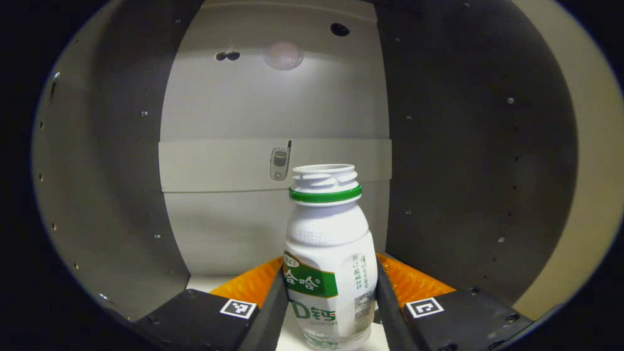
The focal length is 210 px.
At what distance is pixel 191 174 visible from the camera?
242mm

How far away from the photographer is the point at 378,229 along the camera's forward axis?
13.21 inches

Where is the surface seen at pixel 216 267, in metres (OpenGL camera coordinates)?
(-0.157, -0.170, -0.269)

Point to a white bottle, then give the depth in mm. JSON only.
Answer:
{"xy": [329, 259], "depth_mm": 92}

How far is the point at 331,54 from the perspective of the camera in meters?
0.272

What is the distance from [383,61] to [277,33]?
0.650 feet

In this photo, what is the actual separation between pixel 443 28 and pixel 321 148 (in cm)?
26.7

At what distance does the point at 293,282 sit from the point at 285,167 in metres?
0.193

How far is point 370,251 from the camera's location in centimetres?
10.3

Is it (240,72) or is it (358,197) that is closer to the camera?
(358,197)

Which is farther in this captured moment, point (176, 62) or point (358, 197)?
point (176, 62)

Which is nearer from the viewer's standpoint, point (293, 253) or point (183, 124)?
point (293, 253)

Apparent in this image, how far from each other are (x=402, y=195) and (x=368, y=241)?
221 millimetres

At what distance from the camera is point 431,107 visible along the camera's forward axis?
218 millimetres

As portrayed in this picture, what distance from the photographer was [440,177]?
21.7 centimetres

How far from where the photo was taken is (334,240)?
3.74 inches

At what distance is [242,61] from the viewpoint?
9.39 inches

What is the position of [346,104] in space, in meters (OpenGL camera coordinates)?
(0.052, 0.125, -0.289)
